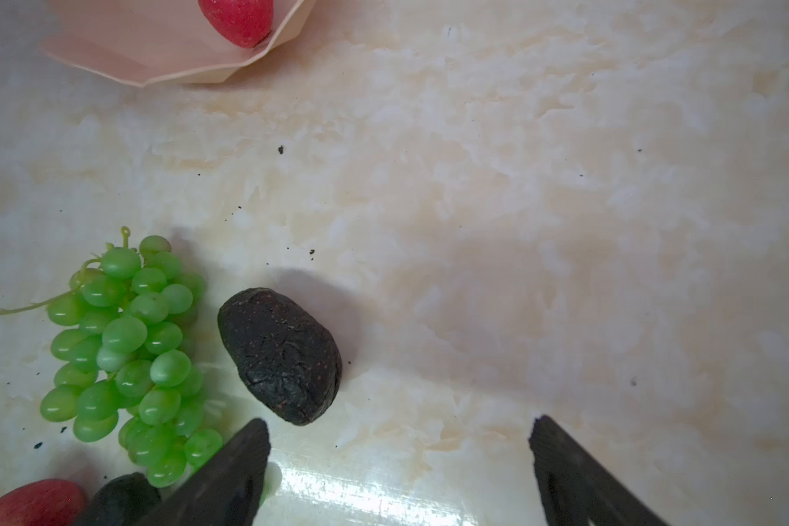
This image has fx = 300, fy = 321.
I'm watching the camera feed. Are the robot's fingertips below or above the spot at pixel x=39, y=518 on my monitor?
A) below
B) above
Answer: B
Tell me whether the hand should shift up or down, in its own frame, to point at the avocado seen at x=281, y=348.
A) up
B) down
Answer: B
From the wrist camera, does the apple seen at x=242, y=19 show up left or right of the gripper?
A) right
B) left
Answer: B
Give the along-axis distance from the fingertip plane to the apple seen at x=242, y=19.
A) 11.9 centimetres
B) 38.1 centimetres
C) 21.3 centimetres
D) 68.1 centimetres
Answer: C
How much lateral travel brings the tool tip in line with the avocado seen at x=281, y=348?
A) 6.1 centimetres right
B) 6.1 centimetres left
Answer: B
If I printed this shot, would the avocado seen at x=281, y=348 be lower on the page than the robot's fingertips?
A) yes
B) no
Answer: B
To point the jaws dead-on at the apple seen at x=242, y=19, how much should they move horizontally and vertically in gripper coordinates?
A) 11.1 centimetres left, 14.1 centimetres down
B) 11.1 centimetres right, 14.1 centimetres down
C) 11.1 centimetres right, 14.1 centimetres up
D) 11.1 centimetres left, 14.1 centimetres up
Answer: D
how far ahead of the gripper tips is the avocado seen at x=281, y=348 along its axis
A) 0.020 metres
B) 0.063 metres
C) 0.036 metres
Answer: B
